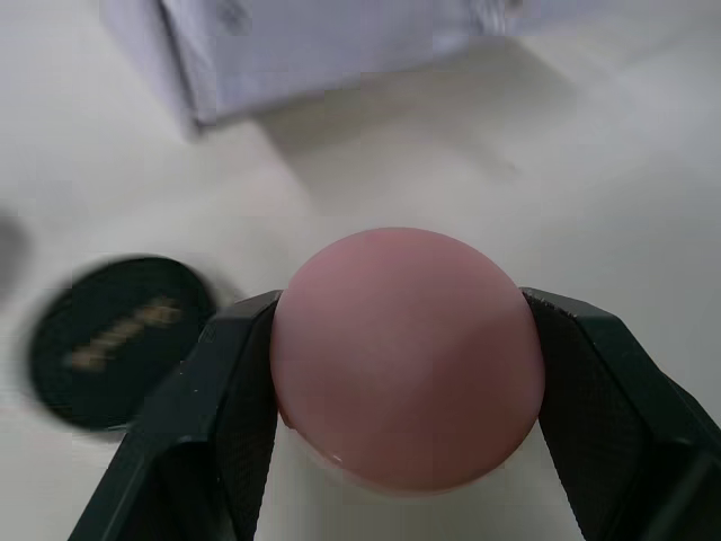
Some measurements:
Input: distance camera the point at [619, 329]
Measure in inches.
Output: 2.8
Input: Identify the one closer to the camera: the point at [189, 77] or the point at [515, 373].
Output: point at [515, 373]
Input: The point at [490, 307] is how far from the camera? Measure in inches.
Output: 3.5
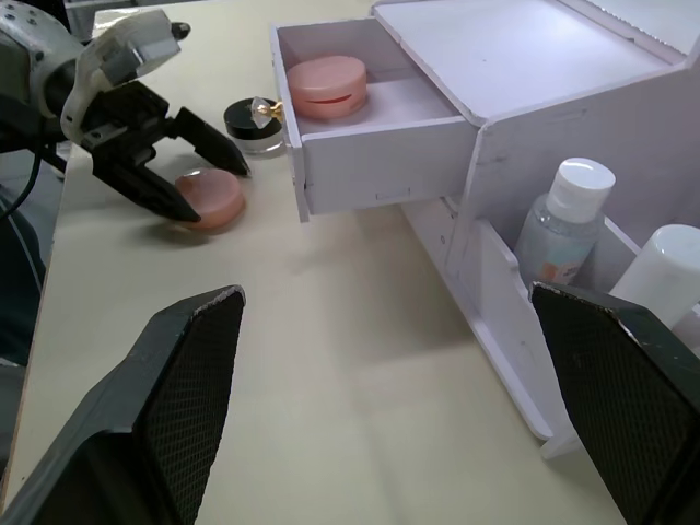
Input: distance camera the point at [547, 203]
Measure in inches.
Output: 7.7
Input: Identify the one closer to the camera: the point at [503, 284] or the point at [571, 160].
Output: point at [571, 160]
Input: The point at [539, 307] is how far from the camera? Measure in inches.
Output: 3.9
